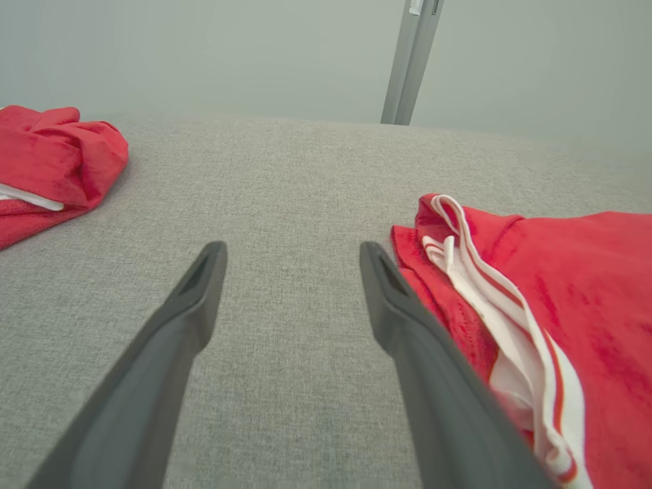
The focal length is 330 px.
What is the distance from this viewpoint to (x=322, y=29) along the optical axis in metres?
0.63

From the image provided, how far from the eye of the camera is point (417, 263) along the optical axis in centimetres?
21.4

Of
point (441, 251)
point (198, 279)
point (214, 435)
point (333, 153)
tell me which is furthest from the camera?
point (333, 153)

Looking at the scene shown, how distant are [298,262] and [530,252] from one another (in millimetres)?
139

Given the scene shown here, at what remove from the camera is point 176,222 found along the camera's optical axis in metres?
0.23

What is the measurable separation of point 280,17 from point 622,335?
0.69 m

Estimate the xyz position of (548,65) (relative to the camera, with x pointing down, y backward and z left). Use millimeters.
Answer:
(-369, -712, -456)

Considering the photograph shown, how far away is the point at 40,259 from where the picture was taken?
194 millimetres

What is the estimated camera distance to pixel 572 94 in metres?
0.75

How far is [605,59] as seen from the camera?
2.329ft

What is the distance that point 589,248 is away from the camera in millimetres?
216

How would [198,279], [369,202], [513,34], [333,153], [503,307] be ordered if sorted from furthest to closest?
[513,34], [333,153], [369,202], [503,307], [198,279]

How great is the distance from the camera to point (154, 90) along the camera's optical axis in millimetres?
670

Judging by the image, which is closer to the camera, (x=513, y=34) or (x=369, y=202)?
(x=369, y=202)

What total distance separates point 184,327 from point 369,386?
0.403ft

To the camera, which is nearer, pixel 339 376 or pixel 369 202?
pixel 339 376

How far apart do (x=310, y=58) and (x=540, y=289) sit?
0.64 meters

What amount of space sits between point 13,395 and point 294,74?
0.69 m

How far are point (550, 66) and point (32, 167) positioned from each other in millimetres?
894

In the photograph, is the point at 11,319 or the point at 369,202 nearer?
the point at 11,319

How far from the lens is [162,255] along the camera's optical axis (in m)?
0.21

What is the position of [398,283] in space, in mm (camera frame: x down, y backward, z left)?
(10, -92, -19)

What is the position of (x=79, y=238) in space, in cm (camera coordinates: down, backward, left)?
(-0.4, -21.1, 17.3)
